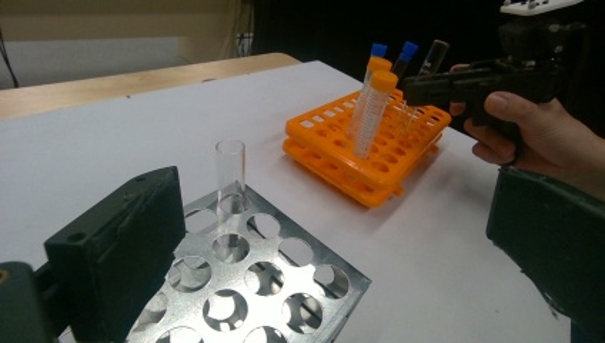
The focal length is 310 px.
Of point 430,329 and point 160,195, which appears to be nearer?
point 160,195

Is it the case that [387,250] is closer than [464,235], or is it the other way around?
[387,250]

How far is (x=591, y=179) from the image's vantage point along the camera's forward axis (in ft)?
0.956

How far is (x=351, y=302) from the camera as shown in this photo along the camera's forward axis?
0.488 ft

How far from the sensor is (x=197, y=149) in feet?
1.089

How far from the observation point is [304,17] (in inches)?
54.75

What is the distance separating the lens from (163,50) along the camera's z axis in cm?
182.7

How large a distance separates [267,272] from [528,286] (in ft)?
0.869

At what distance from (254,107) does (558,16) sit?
0.337 m

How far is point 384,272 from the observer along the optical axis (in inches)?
10.26

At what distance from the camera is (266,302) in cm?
13.7

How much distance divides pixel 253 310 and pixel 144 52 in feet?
6.615

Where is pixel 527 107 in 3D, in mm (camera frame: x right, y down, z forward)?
(201, -57, 274)

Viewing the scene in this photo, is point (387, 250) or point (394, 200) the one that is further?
point (394, 200)

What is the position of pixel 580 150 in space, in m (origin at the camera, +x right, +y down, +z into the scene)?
(0.257, -0.019, 0.284)

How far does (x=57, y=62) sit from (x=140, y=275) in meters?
2.008

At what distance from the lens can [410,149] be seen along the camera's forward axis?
336 millimetres

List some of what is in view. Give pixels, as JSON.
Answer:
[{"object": "clear tube", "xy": [230, 186]}]
